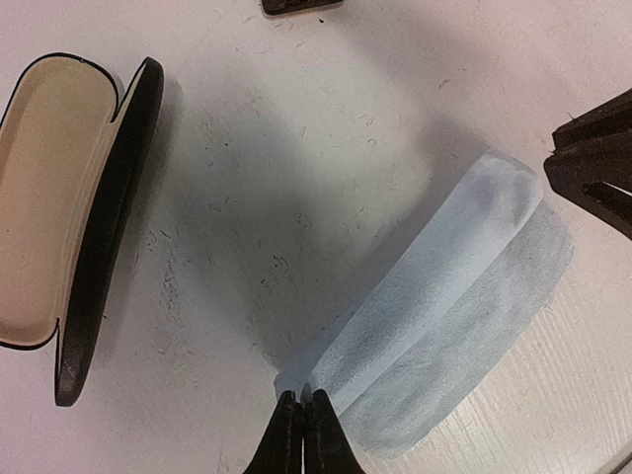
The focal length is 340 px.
**Question:** Say the depth of the point at (554, 256). Measure in centimetres.
**Answer:** around 12.9cm

**Question:** Say the depth of the point at (276, 190). Measure in centimetres.
**Answer:** around 14.6cm

**Question:** Say the depth of the point at (580, 251). Measure in centimetres.
**Answer:** around 12.7cm

**Question:** Say the depth of the point at (539, 22). Measure in centimetres.
**Answer:** around 13.8cm

**Question:** Say the depth of the point at (574, 257). Measure in centimetres.
**Answer:** around 12.7cm

**Question:** Say the depth of the point at (219, 260). Measure in centimetres.
**Answer:** around 14.6cm

**Question:** Checking: how far is the point at (219, 260) from the point at (539, 22)? Measure in centimetres.
**Answer:** around 22.0cm

